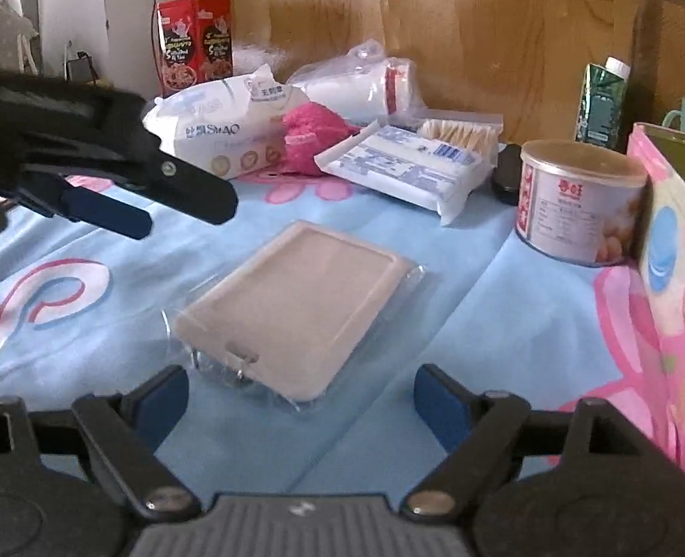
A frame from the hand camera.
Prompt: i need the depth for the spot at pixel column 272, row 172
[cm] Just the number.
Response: 37.4

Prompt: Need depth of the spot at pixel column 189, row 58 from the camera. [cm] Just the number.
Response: 55.5

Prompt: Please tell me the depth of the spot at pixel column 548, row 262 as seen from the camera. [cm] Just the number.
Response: 23.6

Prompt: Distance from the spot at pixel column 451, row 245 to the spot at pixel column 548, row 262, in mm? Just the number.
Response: 59

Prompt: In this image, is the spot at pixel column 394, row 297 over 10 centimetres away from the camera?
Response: yes

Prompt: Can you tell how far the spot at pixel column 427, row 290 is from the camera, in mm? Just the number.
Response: 218

